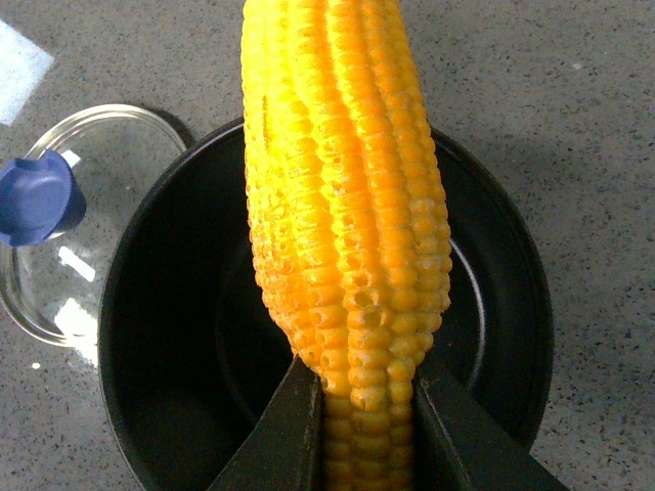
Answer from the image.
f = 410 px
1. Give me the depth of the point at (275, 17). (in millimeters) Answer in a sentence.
The point at (275, 17) sits 90 mm from the camera.
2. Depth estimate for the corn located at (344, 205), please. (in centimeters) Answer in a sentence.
The estimated depth of the corn located at (344, 205) from the camera is 8.0 cm.
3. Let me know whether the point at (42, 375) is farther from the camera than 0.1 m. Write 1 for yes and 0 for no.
1
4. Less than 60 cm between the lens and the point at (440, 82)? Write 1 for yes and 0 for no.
1
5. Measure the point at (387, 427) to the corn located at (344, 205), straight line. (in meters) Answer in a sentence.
In the real scene, the point at (387, 427) and the corn located at (344, 205) are separated by 0.043 m, point to point.
